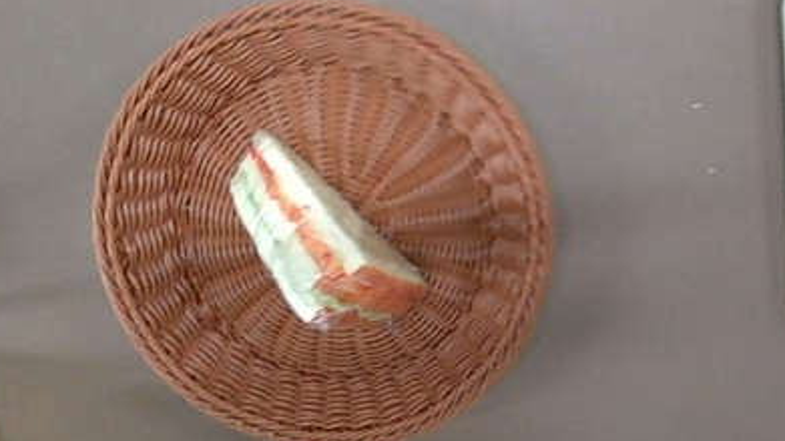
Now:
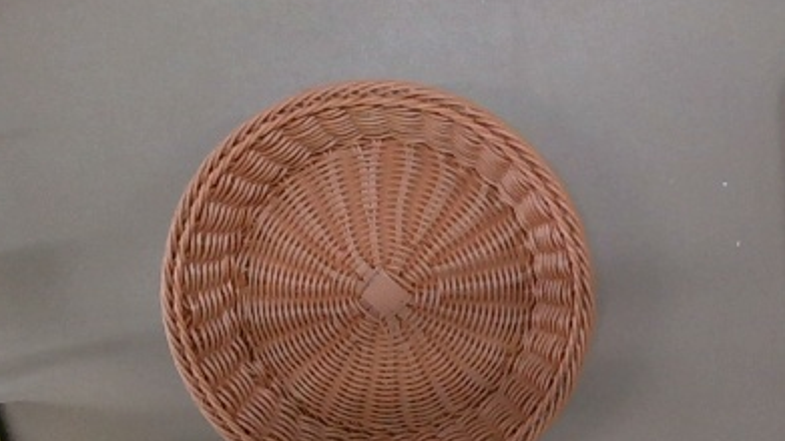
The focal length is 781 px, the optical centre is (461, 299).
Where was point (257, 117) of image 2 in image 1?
[183, 41]
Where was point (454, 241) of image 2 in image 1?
[406, 173]
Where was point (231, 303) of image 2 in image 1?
[173, 244]
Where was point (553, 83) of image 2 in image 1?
out of view
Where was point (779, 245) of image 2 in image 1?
[756, 171]
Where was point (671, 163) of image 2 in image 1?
[638, 84]
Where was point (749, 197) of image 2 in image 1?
[723, 119]
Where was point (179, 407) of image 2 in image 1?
[128, 353]
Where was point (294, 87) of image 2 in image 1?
[227, 7]
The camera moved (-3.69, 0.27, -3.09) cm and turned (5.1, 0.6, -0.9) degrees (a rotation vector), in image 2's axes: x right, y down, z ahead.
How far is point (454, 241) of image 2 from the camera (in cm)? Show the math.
Same point in image 1: (406, 173)
Lens distortion: small
With the camera's turn undone = (406, 173) rotated by (-5.1, -0.6, 0.9) degrees = (400, 243)
Parallax in x = 400 - 454 = -54 px
Pixels from centre = 400 - 461 = -61 px
Depth = (focal length * move right - pixels from centre * move ahead) / parallax = (781 * (-3.69) - (-61) * (-3.09)) / (-54) = (-2881.89 - 188.49) / (-54) = -3070.38 / (-54) = 56.9 cm
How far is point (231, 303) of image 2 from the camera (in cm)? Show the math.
Same point in image 1: (173, 244)
Lens distortion: small
With the camera's turn undone = (173, 244) rotated by (-5.1, -0.6, 0.9) degrees = (165, 309)
Parallax in x = 165 - 231 = -66 px
Pixels from centre = 165 - 461 = -296 px
Depth = (focal length * move right - pixels from centre * move ahead) / parallax = (781 * (-3.69) - (-296) * (-3.09)) / (-66) = (-2881.89 - 914.64) / (-66) = -3796.53 / (-66) = 57.5 cm
